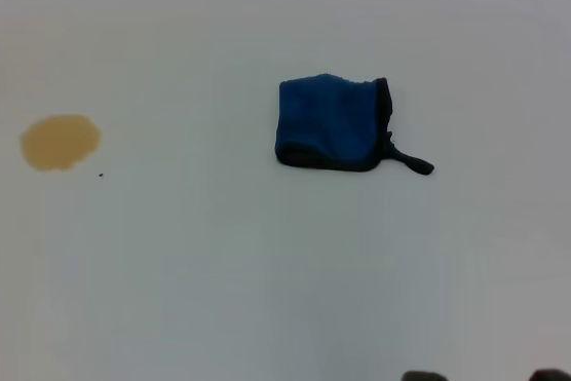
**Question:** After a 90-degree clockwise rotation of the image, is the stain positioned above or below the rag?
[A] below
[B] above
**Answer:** B

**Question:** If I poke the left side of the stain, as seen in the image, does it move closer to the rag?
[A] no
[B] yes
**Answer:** B

